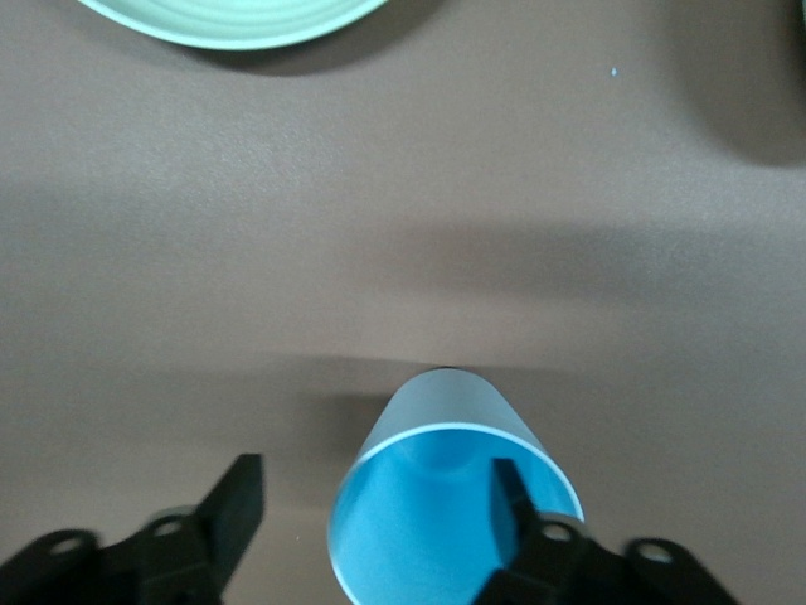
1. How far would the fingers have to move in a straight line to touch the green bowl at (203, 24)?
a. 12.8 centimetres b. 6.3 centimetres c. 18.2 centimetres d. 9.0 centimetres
c
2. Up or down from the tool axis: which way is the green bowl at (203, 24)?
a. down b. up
b
